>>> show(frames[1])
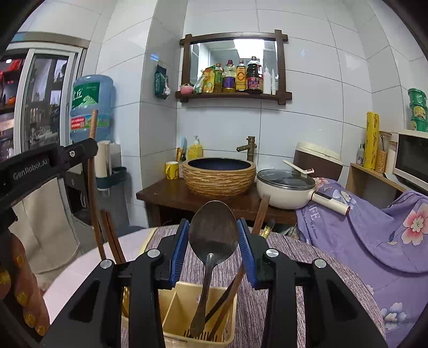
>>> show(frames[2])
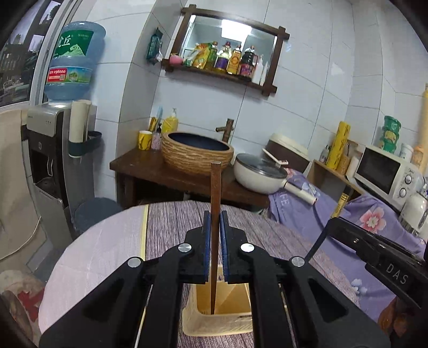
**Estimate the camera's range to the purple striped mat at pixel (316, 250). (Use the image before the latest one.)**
396 mm

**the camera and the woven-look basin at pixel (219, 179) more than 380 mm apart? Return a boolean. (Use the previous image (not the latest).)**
True

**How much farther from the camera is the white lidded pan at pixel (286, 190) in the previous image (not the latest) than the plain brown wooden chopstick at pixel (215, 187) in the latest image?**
490 mm

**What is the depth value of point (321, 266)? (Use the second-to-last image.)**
63 mm

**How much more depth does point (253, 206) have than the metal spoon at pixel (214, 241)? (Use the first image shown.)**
598 mm

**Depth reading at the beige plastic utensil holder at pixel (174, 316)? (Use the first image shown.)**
151 mm

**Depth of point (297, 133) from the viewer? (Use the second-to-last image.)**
933 mm

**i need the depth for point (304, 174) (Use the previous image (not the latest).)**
667 mm

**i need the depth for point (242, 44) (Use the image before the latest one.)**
849 mm

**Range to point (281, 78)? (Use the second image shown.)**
943 mm

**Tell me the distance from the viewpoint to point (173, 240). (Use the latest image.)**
383 mm

